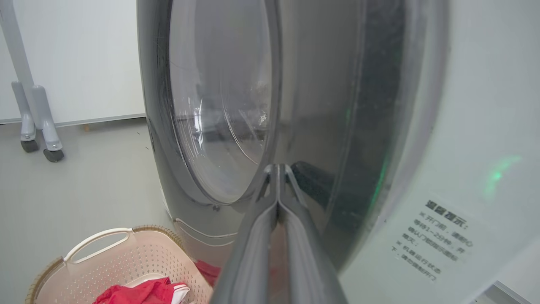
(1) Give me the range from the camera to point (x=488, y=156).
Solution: Approximately 8.9 centimeters.
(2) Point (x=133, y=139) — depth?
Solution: Roughly 96.0 centimeters.
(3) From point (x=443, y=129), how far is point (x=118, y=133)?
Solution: Around 122.1 centimeters, point to point.
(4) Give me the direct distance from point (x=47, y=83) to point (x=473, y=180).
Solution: It's about 119.1 centimeters.
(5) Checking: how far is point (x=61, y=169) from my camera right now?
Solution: 69.9 centimeters from the camera.
